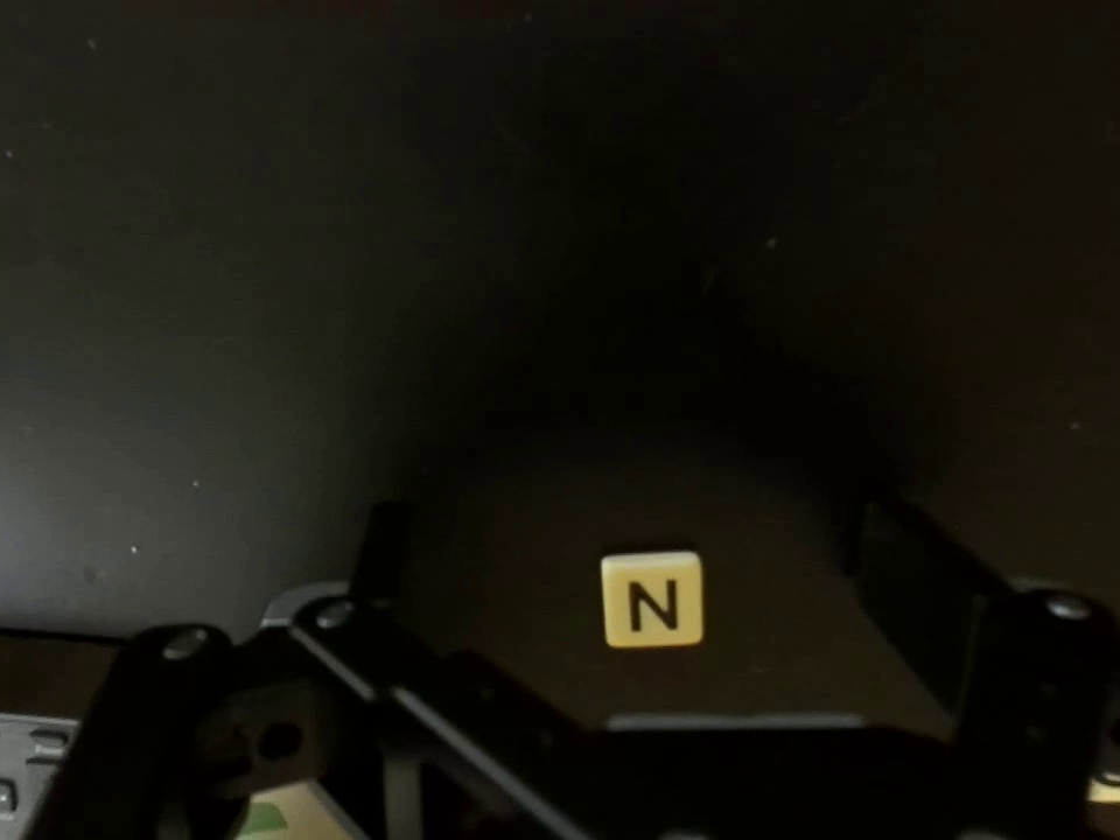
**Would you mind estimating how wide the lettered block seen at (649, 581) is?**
20 mm

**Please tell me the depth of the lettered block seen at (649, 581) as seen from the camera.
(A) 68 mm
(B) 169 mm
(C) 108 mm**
B

